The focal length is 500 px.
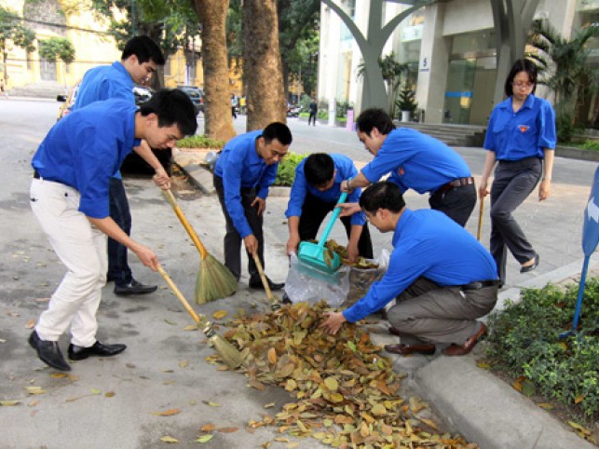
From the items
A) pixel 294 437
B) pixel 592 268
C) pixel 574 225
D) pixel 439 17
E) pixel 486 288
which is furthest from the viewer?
pixel 439 17

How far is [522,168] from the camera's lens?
3827 millimetres

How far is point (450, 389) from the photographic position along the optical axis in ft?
8.55

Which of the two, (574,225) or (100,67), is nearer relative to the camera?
(100,67)

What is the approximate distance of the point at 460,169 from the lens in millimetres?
3504

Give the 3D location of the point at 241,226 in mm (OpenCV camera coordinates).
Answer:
(-426, 17, 3705)

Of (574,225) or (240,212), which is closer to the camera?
(240,212)

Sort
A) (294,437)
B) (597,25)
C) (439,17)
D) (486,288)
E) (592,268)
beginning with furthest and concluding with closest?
1. (439,17)
2. (597,25)
3. (592,268)
4. (486,288)
5. (294,437)

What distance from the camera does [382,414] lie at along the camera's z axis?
2548 millimetres

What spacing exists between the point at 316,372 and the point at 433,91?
73.8 feet

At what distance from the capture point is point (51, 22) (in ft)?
167

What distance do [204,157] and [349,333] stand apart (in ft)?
25.0

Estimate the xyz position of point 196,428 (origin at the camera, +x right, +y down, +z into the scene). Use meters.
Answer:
(-0.50, 0.98, 2.42)

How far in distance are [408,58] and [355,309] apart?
25428 mm

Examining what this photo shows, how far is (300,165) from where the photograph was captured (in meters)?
3.78

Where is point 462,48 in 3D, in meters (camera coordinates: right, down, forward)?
(7.47, -8.04, 22.82)

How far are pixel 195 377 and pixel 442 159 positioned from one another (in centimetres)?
215

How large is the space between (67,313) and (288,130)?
1789 millimetres

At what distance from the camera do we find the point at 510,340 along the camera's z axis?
2.64 meters

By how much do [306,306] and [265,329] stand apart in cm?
32

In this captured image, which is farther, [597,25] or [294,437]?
[597,25]

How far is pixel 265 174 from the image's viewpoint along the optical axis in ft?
13.1

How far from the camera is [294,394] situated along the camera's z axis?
9.01 ft
